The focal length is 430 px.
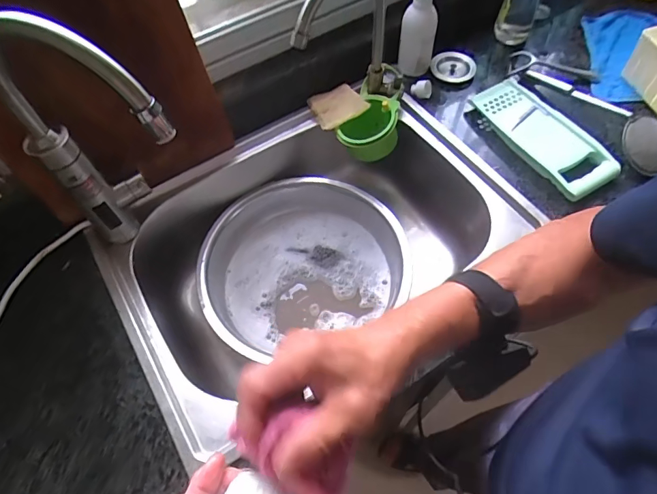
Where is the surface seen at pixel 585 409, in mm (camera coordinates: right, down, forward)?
(173, 109, 291)

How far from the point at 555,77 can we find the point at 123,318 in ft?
2.61

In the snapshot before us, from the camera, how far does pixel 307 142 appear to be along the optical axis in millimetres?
849

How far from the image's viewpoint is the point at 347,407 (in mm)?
280

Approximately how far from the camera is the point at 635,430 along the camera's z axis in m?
0.24

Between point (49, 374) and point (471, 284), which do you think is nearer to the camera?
point (471, 284)

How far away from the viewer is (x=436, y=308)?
337 mm

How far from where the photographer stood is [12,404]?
55.1cm

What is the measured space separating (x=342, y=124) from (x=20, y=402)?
1.991 feet

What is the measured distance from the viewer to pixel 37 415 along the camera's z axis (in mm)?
544

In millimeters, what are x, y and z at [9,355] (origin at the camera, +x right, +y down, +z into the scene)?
(-431, 147, 585)

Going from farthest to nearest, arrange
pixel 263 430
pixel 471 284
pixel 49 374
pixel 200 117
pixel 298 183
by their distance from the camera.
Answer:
pixel 298 183
pixel 200 117
pixel 49 374
pixel 471 284
pixel 263 430

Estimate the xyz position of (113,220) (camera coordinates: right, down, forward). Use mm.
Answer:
(-303, -37, 610)

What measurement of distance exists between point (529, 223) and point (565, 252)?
30.0 cm

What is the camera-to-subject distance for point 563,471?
289 millimetres

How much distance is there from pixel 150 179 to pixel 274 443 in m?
0.53

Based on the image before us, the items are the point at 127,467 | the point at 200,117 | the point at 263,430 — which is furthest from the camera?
the point at 200,117

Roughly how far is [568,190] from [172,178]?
613mm

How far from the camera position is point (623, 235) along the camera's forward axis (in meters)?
0.32

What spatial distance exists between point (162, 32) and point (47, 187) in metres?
0.27

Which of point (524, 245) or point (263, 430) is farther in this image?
point (524, 245)

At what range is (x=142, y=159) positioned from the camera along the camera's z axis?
646 millimetres

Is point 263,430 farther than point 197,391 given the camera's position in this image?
No
